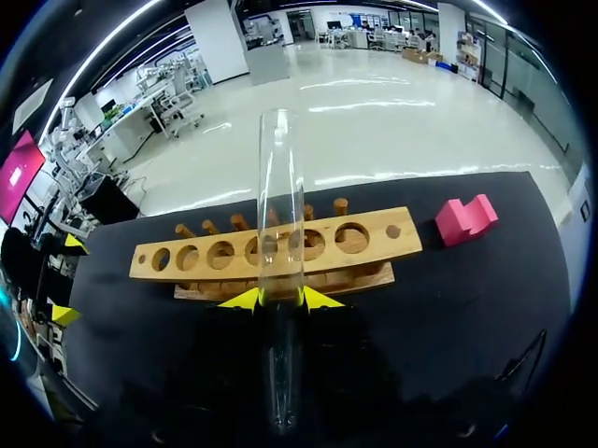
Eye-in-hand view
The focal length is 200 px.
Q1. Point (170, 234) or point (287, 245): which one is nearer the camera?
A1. point (287, 245)

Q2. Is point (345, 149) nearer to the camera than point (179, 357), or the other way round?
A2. point (179, 357)

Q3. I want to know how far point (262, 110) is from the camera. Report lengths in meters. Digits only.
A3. 2.24

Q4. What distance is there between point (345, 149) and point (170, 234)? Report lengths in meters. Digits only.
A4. 1.53

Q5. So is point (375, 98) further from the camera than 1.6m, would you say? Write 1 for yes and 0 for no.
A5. 1

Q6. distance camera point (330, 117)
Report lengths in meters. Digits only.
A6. 1.87

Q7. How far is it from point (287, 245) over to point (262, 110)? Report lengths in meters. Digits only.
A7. 2.55

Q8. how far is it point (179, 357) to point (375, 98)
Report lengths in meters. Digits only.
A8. 2.82

